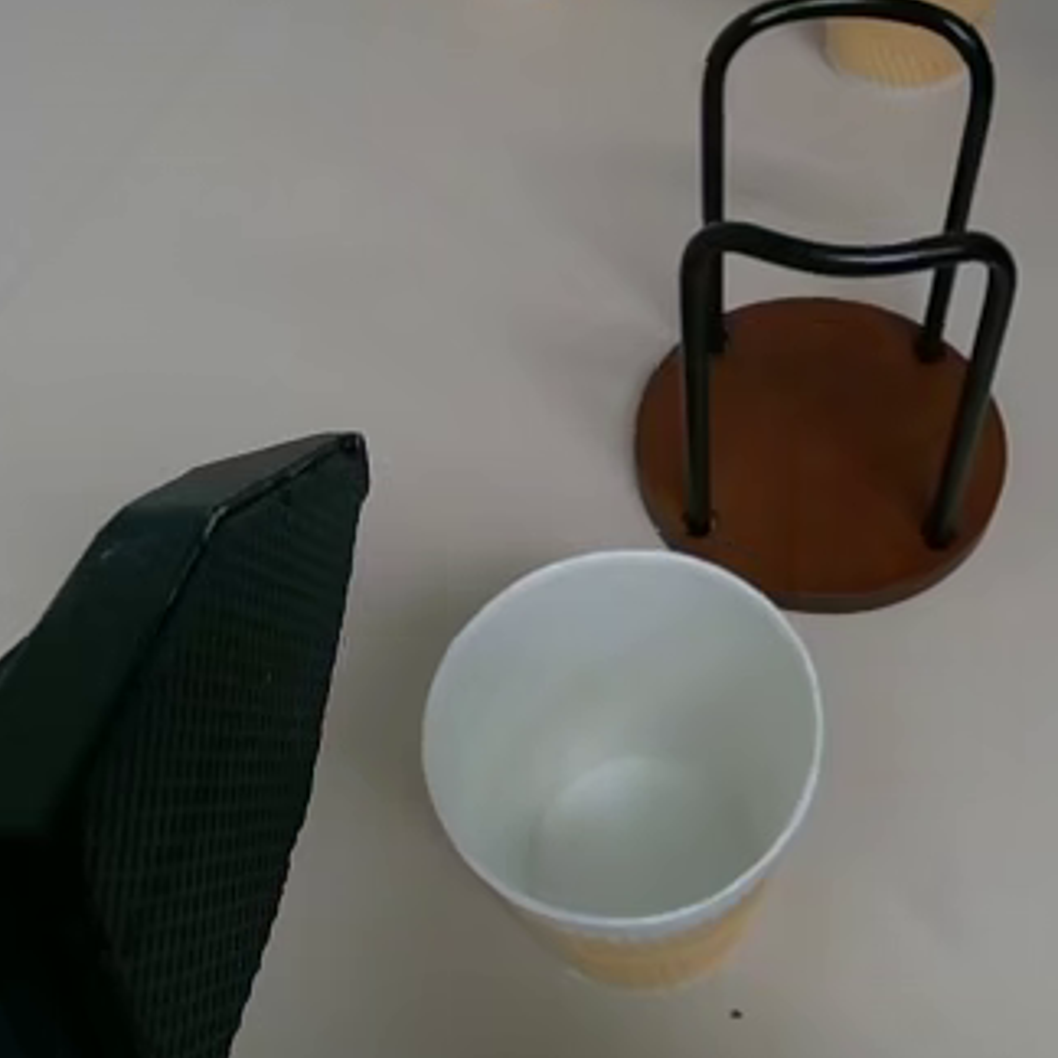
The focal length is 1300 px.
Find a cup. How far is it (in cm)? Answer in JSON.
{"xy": [625, 716], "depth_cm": 28.8}
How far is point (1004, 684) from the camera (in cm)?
32.4
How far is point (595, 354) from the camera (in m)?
0.39
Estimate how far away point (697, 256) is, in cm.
26.7
